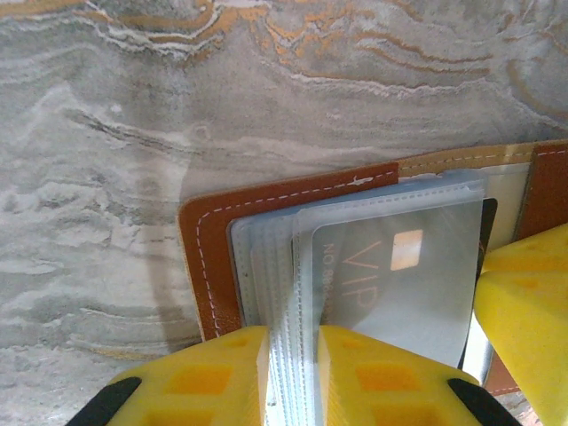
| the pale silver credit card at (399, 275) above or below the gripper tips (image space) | above |
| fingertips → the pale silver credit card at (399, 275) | 3.4 centimetres |
